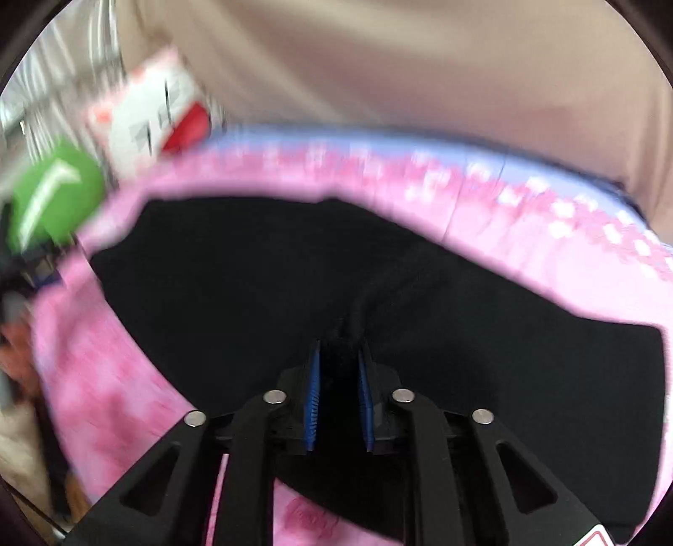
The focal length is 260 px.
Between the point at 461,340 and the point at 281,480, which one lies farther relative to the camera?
the point at 461,340

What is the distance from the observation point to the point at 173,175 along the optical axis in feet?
1.451

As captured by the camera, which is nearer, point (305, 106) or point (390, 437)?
point (390, 437)

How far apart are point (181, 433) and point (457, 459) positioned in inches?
3.29

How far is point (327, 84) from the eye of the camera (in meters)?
0.366

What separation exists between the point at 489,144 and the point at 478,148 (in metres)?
0.033

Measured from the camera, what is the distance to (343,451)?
0.108 metres

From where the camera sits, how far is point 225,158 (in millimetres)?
435

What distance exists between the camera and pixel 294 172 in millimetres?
325

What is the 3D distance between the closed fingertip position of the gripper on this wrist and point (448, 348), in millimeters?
65

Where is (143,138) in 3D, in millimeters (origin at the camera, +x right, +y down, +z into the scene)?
(-506, -374, 449)

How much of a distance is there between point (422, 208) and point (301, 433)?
226 millimetres

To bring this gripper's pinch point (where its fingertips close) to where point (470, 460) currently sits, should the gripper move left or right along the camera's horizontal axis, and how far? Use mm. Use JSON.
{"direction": "right", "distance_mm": 37}

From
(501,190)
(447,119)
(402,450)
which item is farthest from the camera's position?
(447,119)

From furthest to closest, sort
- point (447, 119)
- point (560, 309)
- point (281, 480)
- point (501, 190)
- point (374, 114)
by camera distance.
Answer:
point (374, 114), point (447, 119), point (501, 190), point (560, 309), point (281, 480)

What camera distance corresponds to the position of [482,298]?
15.9cm

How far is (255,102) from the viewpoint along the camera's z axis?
1.556ft

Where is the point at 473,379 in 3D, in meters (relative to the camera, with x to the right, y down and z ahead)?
(0.077, 0.055, 0.127)

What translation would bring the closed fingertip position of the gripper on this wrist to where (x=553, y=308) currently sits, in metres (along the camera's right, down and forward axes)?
(0.155, -0.018, 0.012)

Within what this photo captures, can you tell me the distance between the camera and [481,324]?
0.480ft

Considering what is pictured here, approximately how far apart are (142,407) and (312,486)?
5.02 inches

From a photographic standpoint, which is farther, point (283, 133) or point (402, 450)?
point (283, 133)

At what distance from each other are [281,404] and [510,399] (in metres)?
0.127

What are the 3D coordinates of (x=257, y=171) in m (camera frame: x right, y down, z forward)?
(-0.121, -0.166, 0.350)

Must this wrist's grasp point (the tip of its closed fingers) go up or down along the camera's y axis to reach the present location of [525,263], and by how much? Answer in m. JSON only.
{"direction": "up", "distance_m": 0.052}

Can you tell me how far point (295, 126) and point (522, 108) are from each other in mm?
460

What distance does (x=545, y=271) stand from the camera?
0.164 m
